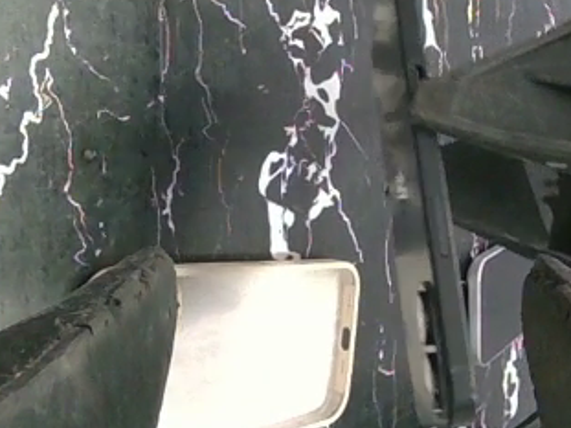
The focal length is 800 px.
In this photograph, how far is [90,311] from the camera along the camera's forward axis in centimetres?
11.2

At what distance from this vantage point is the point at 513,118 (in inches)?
8.64

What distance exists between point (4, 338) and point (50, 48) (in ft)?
0.56

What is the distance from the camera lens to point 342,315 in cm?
38.8

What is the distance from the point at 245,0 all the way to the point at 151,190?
8.8cm

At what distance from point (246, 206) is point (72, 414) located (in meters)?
0.23

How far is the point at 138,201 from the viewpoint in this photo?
0.29m

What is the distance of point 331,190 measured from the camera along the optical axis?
1.228 feet

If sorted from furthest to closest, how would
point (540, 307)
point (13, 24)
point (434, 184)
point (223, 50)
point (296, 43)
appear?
point (296, 43)
point (223, 50)
point (13, 24)
point (434, 184)
point (540, 307)

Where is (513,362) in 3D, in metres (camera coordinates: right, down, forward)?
(0.164, 0.107, 0.564)

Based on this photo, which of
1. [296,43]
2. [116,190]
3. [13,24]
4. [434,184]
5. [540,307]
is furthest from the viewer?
[296,43]

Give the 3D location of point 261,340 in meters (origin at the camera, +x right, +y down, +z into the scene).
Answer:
(-0.009, 0.053, 0.344)

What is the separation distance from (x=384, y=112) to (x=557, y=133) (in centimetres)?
4.9

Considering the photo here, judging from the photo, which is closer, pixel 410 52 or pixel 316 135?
pixel 410 52

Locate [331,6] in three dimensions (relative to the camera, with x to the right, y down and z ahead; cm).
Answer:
(2.2, -9.6, 36.2)

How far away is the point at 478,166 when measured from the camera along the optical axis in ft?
0.97

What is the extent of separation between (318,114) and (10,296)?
16.4 cm

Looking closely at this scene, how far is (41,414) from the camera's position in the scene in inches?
3.53

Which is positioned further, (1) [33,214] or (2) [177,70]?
(2) [177,70]

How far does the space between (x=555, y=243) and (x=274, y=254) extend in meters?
0.12

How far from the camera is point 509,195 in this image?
293 mm

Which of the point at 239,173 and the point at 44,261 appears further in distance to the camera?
the point at 239,173

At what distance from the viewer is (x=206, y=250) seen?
0.32 metres
